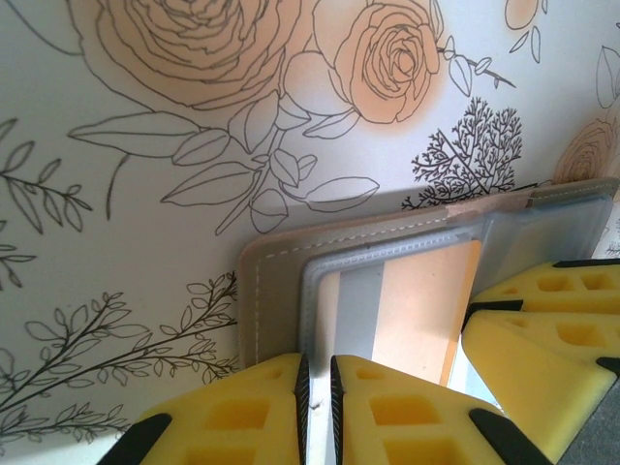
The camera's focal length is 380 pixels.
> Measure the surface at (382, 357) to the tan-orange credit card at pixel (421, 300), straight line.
It's about 2.0 cm.
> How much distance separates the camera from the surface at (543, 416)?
I'd say 10.0 cm.
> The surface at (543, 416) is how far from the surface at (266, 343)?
~7.7 cm
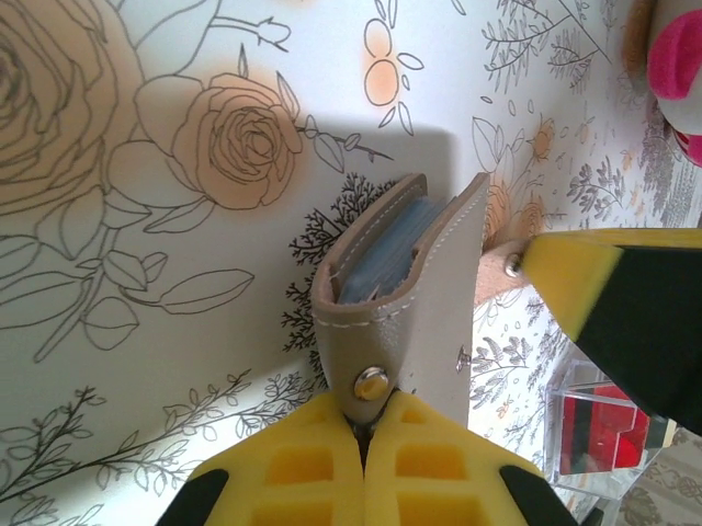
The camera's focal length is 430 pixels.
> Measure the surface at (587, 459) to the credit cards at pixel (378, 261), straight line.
It's about 28.5 cm.
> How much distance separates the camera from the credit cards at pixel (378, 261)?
I'd say 9.6 cm.
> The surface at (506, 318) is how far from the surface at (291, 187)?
~13.9 cm
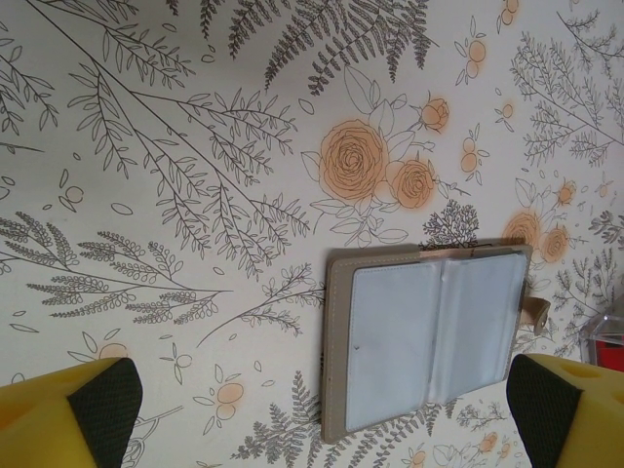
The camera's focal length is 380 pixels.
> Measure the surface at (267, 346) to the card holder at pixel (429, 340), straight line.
It's about 9.9 cm.
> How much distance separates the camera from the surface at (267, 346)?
I'd say 18.9 cm.
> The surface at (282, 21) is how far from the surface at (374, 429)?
~23.0 cm
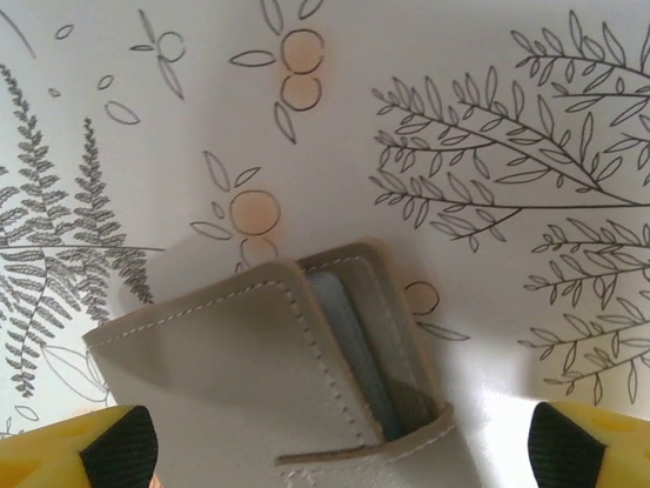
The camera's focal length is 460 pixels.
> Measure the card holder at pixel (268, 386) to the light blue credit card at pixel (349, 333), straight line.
It's about 2.0 cm.
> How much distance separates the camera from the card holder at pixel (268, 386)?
I'd say 9.3 cm.
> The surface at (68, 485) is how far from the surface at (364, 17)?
~9.6 cm
